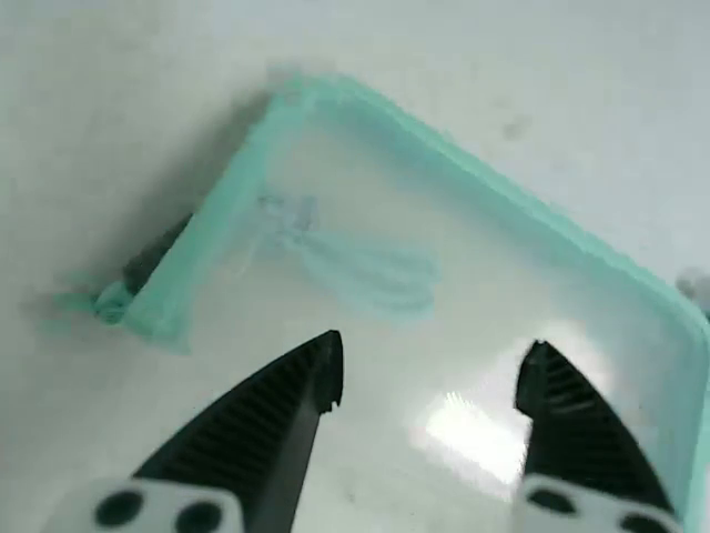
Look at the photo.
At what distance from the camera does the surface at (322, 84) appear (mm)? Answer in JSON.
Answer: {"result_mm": 215}
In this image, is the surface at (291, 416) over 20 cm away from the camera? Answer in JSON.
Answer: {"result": false}
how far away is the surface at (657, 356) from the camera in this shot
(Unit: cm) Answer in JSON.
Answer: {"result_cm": 24.6}
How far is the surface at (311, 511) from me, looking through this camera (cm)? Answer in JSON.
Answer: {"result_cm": 18.5}
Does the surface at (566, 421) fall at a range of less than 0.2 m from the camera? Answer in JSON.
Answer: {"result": true}
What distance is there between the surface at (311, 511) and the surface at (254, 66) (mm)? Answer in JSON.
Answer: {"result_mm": 176}
